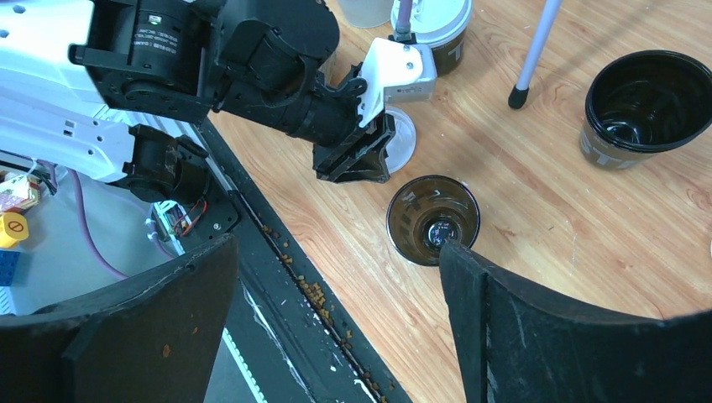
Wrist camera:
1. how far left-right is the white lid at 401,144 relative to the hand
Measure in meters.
right 0.069 m
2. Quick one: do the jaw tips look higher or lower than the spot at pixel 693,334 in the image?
higher
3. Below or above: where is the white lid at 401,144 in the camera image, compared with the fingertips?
above
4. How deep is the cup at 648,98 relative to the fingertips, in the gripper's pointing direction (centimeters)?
20.8 cm
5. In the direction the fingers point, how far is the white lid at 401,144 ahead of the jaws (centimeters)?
27.2 cm
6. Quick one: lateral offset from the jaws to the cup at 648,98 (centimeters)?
right 28.5 cm
